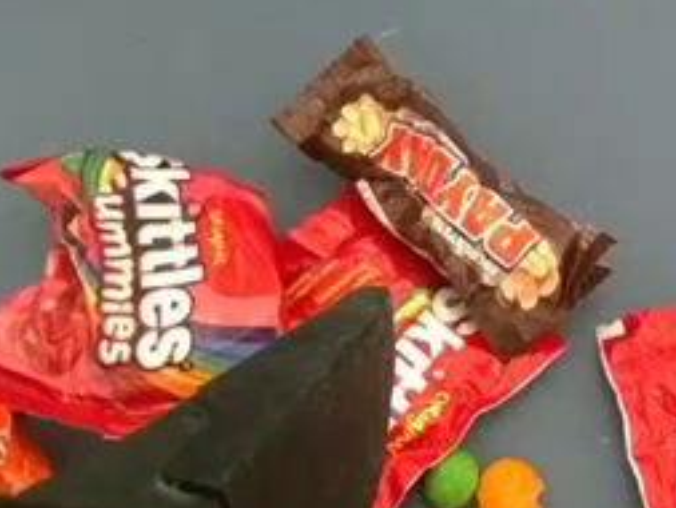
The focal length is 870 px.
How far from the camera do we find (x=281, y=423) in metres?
0.072

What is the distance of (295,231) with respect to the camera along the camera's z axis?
9.37 inches

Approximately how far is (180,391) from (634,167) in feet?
0.448

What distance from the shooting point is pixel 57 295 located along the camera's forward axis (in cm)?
21.0

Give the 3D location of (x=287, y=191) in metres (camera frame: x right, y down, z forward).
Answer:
(-0.013, -0.018, 0.251)

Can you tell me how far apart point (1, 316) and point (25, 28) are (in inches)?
4.68

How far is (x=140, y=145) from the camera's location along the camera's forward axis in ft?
0.862

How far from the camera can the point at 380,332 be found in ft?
0.311

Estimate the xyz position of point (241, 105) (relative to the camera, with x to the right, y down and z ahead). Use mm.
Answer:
(-28, -45, 266)

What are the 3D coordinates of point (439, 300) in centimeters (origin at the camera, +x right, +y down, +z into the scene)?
(2.6, 1.2, 22.1)

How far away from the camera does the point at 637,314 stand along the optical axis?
218 mm

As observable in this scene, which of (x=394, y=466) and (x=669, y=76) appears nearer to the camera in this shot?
(x=394, y=466)

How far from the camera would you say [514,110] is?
0.255m

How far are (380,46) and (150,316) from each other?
0.114 m

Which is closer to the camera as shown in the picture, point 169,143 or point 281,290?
point 281,290

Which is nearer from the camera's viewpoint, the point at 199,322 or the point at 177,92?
the point at 199,322

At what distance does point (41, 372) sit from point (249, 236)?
0.175ft

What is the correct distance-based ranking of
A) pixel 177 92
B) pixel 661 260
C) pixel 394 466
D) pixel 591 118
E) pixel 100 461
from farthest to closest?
pixel 177 92
pixel 591 118
pixel 661 260
pixel 394 466
pixel 100 461

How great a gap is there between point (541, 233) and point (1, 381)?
12.3cm

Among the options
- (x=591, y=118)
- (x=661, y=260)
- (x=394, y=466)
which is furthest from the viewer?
(x=591, y=118)

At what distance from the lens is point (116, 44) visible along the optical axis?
28.2 centimetres

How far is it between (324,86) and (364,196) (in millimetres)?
33

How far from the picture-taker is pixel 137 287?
211 mm
